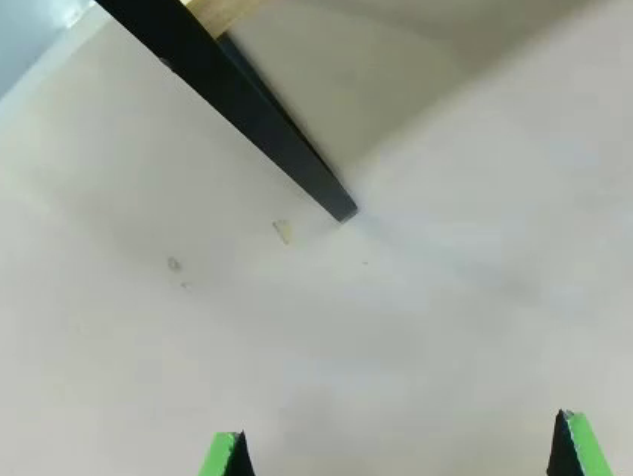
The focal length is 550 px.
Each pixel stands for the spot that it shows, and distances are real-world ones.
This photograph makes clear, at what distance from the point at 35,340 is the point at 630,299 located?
1.040 ft

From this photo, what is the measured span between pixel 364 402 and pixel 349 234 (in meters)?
0.077

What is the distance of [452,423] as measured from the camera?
0.226 metres

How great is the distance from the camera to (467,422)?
22.5 centimetres

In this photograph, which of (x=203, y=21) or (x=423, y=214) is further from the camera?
(x=423, y=214)

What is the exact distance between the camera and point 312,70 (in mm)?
277

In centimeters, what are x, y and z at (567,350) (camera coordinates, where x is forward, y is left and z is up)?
(21.9, -10.9, -4.9)

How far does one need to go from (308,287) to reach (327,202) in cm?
4.7

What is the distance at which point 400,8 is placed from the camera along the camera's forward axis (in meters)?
0.271

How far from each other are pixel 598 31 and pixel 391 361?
0.196 metres

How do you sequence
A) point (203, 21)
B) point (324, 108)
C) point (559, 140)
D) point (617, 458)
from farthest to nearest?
point (324, 108) > point (559, 140) > point (617, 458) > point (203, 21)

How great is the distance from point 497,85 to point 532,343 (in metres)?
0.123

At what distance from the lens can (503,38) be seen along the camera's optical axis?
254 mm

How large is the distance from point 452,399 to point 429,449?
0.081 ft

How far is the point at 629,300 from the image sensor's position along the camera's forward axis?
0.215 metres

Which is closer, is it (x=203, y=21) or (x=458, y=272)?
(x=203, y=21)

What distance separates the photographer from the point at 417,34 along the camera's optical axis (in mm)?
266

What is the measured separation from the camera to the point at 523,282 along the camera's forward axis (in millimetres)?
230

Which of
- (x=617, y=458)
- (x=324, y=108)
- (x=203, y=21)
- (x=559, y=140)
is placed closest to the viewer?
(x=203, y=21)

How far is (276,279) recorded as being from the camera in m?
0.260

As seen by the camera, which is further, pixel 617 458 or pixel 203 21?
pixel 617 458

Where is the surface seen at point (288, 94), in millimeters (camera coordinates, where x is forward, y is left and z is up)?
(278, 15, 74)

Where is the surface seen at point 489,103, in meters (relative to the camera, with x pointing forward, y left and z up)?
(0.249, -0.082, 0.065)
